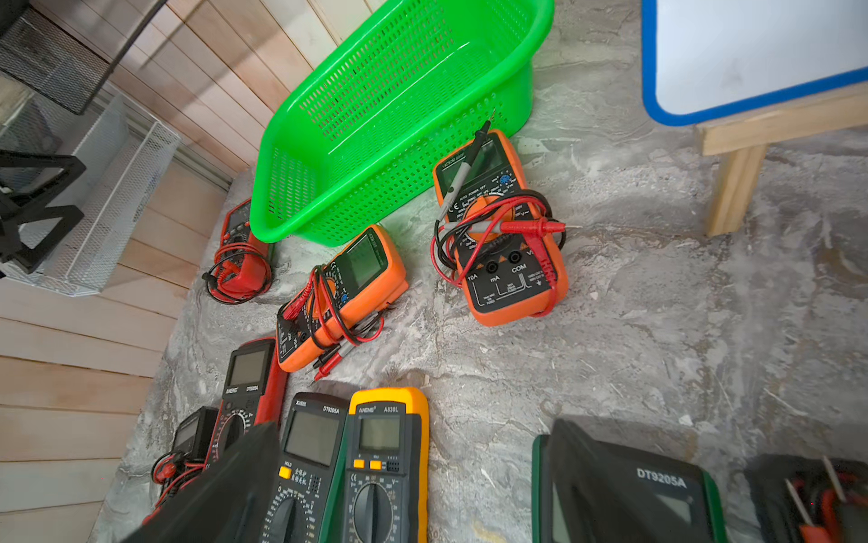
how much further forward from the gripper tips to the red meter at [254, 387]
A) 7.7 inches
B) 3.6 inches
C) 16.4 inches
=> A) 7.7 inches
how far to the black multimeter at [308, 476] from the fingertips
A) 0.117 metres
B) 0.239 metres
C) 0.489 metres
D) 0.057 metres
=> B) 0.239 metres
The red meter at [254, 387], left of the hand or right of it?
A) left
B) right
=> A) left
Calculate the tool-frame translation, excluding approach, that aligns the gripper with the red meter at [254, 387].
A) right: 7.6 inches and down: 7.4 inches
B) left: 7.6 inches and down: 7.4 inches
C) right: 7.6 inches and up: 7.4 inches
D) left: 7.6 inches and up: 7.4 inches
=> B) left: 7.6 inches and down: 7.4 inches
